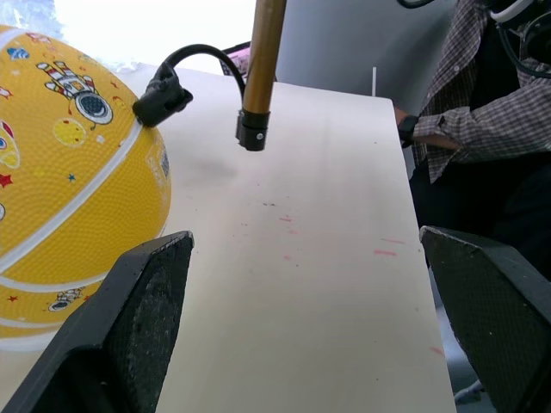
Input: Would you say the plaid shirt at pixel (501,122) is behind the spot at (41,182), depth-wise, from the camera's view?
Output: yes
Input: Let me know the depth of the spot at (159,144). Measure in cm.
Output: Maybe 19.9 cm.
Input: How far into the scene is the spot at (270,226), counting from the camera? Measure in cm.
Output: The depth is 32.2 cm.
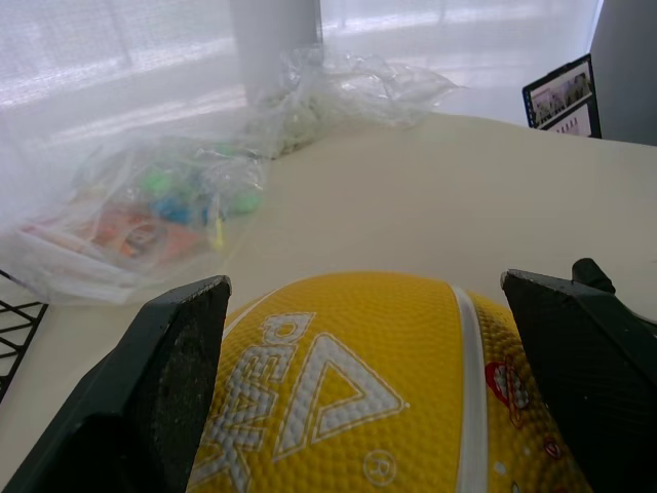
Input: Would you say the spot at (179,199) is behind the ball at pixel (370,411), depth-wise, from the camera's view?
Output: yes
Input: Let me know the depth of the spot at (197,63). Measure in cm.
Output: Maybe 63.9 cm.
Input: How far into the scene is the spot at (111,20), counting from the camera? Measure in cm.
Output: The depth is 52.7 cm.
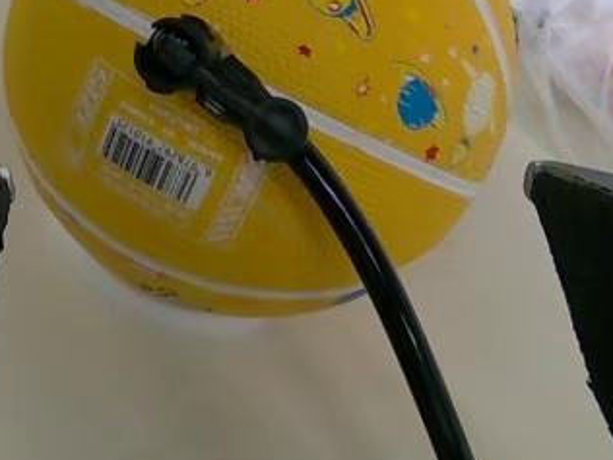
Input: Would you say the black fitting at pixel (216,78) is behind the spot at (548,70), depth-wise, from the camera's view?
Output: no
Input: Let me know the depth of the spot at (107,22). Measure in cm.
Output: Maybe 18.9 cm.
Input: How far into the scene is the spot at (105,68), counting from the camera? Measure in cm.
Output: The depth is 19.1 cm.
